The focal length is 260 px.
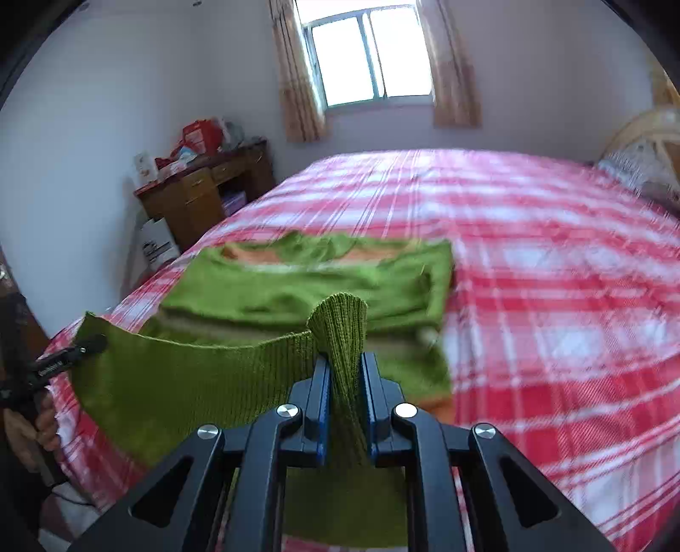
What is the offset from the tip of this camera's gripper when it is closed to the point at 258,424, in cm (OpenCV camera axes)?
(-2.6, 0.3, -6.2)

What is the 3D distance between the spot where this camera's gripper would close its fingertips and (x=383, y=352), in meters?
0.095

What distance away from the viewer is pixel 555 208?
383 millimetres

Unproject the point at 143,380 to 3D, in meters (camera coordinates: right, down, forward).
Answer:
(-0.158, 0.071, 0.153)

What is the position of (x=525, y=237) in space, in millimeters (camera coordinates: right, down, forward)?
(282, -82, 320)

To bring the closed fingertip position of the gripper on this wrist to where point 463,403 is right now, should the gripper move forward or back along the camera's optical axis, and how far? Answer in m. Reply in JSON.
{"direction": "forward", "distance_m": 0.036}

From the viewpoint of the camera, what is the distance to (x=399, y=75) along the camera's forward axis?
4.748 feet

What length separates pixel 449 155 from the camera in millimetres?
942

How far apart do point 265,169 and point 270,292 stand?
2101 millimetres

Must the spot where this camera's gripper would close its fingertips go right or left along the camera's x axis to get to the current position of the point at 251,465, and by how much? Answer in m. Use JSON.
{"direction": "left", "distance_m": 0.023}

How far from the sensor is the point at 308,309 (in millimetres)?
263

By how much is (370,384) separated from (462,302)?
198 millimetres

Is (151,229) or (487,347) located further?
(151,229)

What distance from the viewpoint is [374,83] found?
5.034 ft

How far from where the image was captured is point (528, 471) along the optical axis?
41 mm

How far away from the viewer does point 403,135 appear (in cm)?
170.0

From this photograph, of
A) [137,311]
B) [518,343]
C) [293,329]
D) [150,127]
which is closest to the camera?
[518,343]

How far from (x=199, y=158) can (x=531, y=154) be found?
2.448 meters

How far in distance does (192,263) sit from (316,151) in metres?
1.938

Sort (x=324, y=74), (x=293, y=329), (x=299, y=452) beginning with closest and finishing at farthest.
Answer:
(x=299, y=452) → (x=293, y=329) → (x=324, y=74)

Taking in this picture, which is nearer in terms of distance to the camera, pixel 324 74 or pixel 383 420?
pixel 383 420

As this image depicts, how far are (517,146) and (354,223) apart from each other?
185.2 cm

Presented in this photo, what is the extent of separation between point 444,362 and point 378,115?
204.0 centimetres

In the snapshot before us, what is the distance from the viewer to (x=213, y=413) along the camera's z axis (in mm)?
150

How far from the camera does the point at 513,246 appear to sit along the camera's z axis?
0.310 metres

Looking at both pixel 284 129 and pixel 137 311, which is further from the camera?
pixel 284 129

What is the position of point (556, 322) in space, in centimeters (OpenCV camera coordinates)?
(21.8, 3.2, 19.6)
